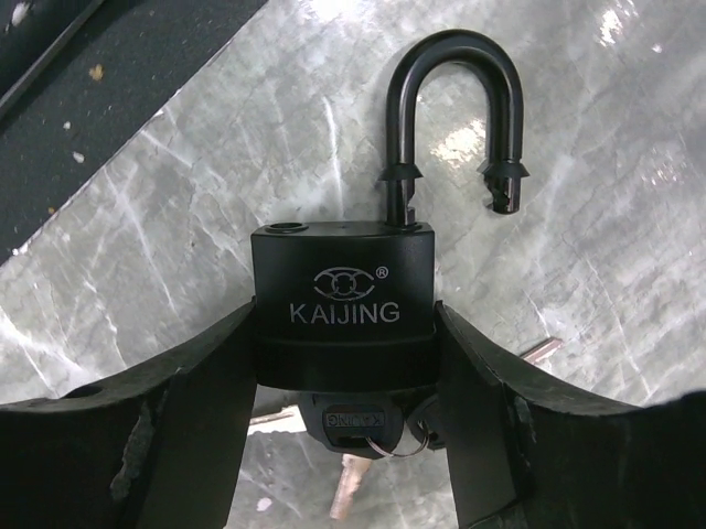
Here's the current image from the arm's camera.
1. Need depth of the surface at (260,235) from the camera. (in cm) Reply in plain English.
From the lens, the surface at (260,235) is about 12.5 centimetres away.
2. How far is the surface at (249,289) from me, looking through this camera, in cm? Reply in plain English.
Along the camera's viewing axis, the surface at (249,289) is 14.9 centimetres out.
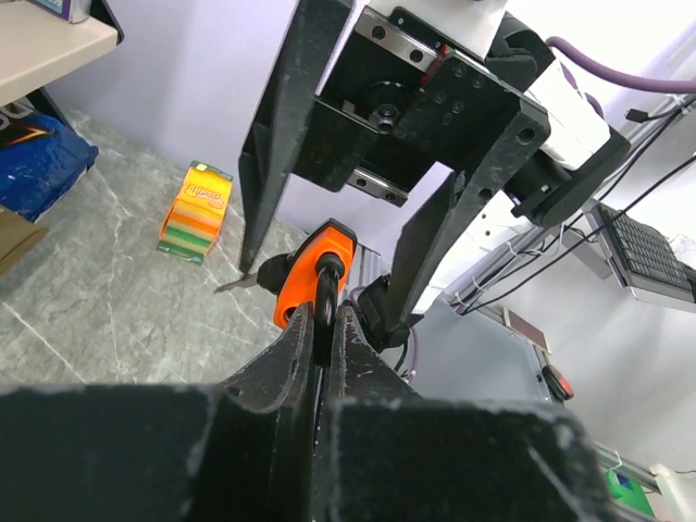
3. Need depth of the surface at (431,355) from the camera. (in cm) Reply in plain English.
From the lens, the surface at (431,355) is about 79.3 centimetres away.
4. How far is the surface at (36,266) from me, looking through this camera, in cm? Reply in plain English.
Along the camera's viewing axis, the surface at (36,266) is 50.3 centimetres out.
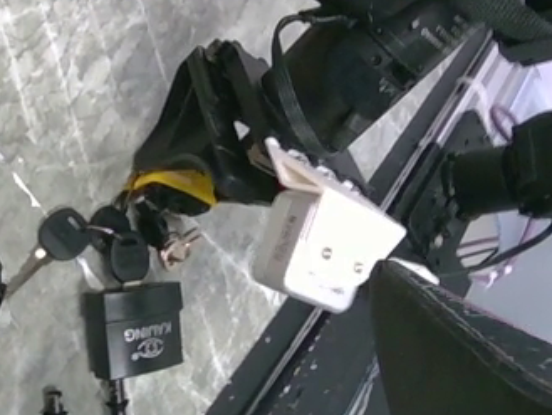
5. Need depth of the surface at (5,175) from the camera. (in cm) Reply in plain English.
From the lens, the surface at (5,175) is about 34.0 centimetres away.
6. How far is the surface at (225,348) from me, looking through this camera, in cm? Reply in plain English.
Along the camera's viewing axis, the surface at (225,348) is 43.3 centimetres out.
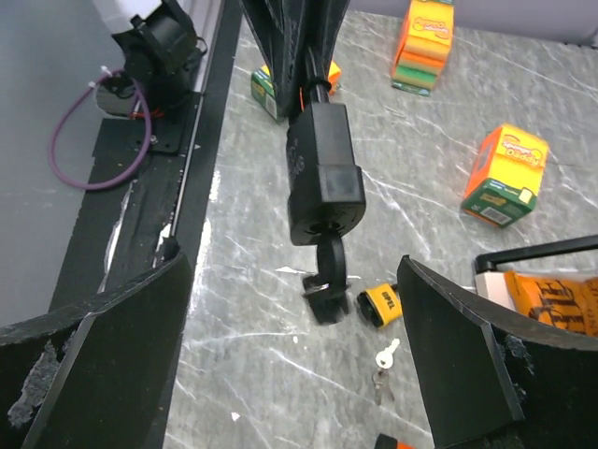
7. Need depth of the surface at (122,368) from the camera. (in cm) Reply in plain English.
From the lens, the surface at (122,368) is about 9.7 centimetres away.
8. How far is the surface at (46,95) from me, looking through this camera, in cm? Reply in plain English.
Along the camera's viewing axis, the surface at (46,95) is 53.0 centimetres out.
